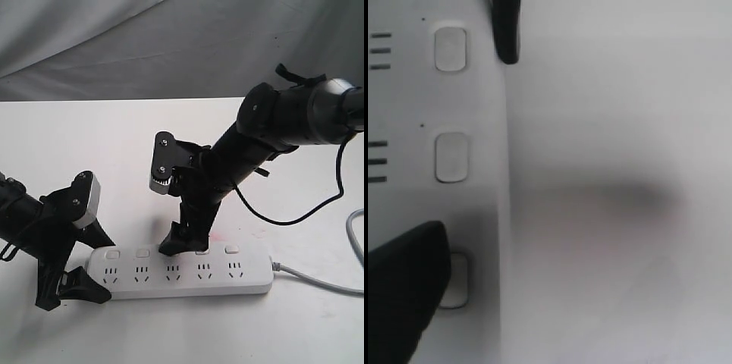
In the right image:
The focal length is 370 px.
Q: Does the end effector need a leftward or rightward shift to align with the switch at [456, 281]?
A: Left, judging by the image.
